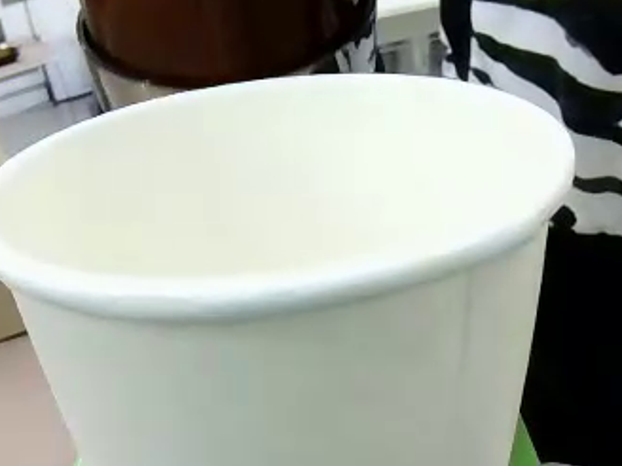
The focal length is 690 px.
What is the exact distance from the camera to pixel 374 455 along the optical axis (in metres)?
0.076

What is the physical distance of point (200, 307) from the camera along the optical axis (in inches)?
2.48

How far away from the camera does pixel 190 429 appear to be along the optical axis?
0.073 m

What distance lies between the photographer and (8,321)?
1.464 feet

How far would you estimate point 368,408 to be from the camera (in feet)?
0.236

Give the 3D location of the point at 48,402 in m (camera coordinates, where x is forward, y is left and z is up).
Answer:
(0.374, 0.152, -0.099)

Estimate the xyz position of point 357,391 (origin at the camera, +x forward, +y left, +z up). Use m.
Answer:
(0.071, -0.005, -0.016)

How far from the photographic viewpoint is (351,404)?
0.071 m

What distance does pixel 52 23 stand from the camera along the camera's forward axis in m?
5.608

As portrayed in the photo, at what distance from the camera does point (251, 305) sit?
63mm

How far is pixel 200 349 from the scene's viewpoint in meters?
0.066

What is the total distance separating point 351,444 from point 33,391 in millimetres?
364

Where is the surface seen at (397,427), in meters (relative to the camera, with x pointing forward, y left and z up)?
(0.075, -0.010, -0.022)

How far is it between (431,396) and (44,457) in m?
0.313
